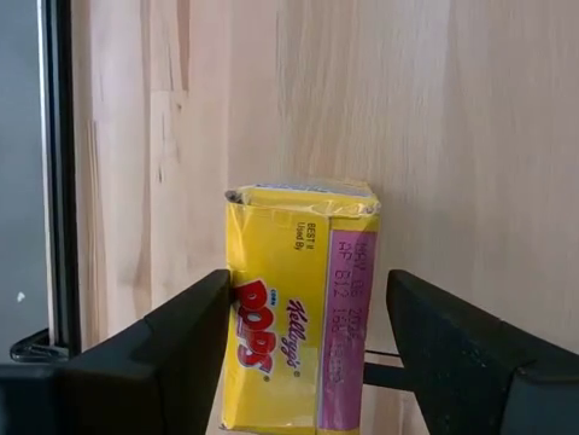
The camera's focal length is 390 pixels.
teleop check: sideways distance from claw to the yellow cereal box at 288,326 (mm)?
left by 7
